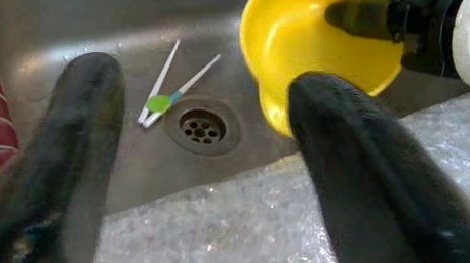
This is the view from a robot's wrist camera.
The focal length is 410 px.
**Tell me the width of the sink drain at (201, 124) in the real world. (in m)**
Approx. 0.08 m

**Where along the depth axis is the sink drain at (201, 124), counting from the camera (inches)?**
Approx. 17 in

